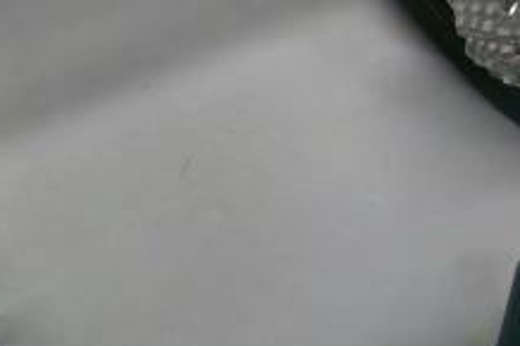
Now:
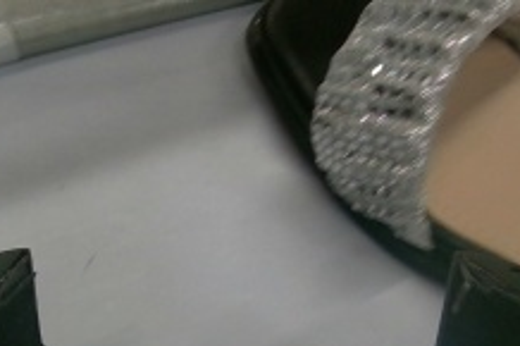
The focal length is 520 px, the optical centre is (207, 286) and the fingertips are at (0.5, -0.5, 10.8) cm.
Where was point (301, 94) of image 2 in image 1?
out of view
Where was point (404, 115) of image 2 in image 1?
out of view
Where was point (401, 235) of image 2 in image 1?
out of view
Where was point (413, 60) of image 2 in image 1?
out of view
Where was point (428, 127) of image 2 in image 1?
out of view
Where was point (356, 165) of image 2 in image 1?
[515, 19]
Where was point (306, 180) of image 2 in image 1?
[431, 59]
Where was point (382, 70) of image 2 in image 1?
out of view
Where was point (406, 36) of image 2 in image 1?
out of view
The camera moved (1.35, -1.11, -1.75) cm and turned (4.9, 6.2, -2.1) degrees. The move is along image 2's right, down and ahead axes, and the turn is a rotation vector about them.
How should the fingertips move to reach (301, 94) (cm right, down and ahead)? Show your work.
Match in image 1: out of view, so can't triangulate
Depth ≈ 15.6 cm
Right of the camera = (x - centre x) · depth / focal length = (301 - 207) · 15.6 / 520 = 2.8 cm
Down from the camera = (y - centre y) · depth / focal length = (94 - 286) · 15.6 / 520 = -5.8 cm
From the fingertips = (right, down, depth) - fingertips = (2.8, -5.8, 15.6) - (0.5, -0.5, 10.8) = (2.3, -5.3, 4.8) cm
If I closed now, would that point be between the fingertips? no
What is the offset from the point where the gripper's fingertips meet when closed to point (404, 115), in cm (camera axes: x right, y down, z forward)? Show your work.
Match in image 1: out of view, so can't triangulate
Depth ≈ 12.5 cm
Right of the camera = (x - centre x) · depth / focal length = (404 - 207) · 12.5 / 520 = 4.7 cm
Down from the camera = (y - centre y) · depth / focal length = (115 - 286) · 12.5 / 520 = -4.1 cm
From the fingertips = (right, down, depth) - fingertips = (4.7, -4.1, 12.5) - (0.5, -0.5, 10.8) = (4.2, -3.6, 1.7) cm
If I closed now, would that point be between the fingertips? no
